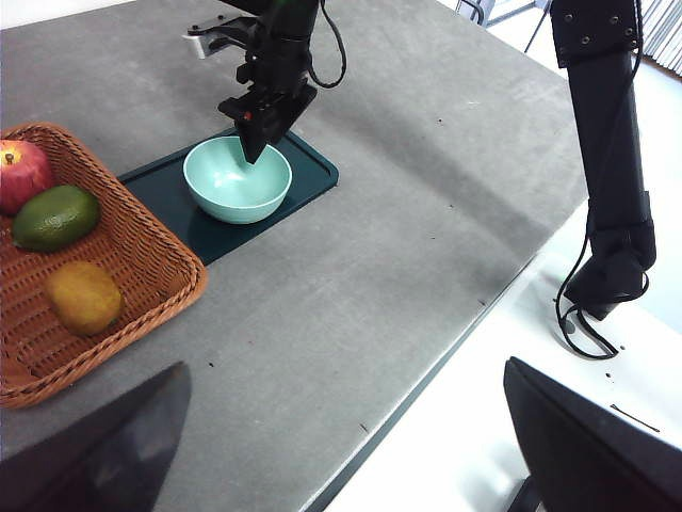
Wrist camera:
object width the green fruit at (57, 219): 5.6 cm
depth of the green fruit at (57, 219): 47.2 cm
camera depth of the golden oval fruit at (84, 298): 42.8 cm
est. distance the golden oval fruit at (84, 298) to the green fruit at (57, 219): 9.9 cm
